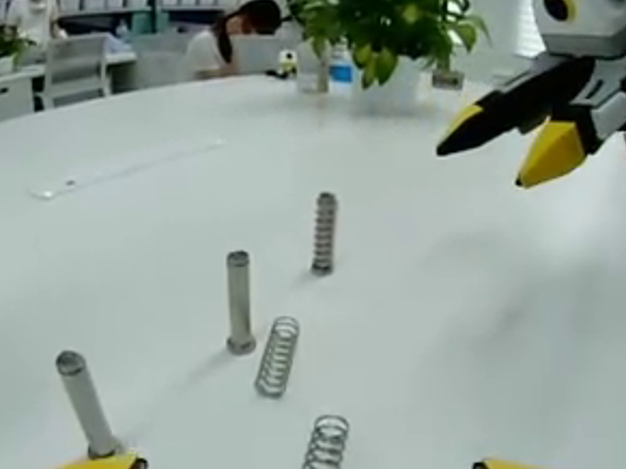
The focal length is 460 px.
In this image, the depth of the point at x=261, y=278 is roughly 0.317 meters.
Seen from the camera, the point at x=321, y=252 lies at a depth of 0.321 meters.
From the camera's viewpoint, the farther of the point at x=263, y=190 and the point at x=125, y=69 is the point at x=125, y=69.
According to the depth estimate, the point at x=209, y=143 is 0.642 meters from the camera.
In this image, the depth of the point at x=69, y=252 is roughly 0.333 meters.
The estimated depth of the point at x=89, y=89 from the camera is 2.731 meters.
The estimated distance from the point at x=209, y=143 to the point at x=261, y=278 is 0.382 meters.
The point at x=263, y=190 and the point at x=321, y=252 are 0.175 meters apart.
